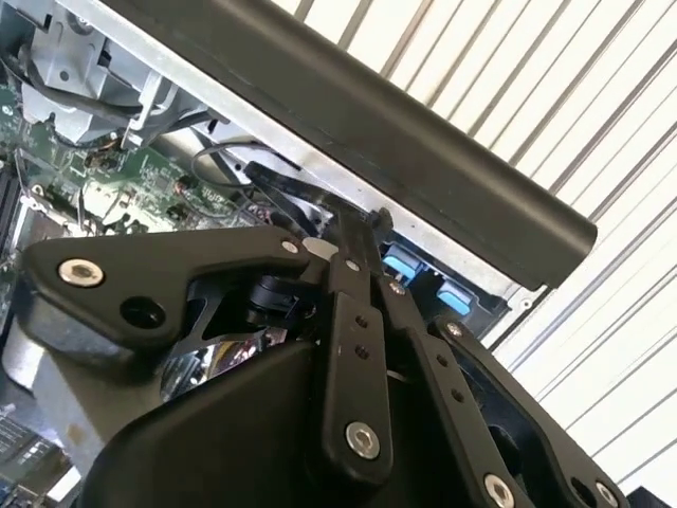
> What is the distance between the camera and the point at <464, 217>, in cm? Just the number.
17.5
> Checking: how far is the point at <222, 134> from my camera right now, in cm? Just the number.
25.5
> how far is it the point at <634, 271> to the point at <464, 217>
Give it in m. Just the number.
0.242
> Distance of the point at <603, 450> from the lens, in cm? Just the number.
39.1
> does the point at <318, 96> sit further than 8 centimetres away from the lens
Yes
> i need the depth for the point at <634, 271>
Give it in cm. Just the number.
33.1
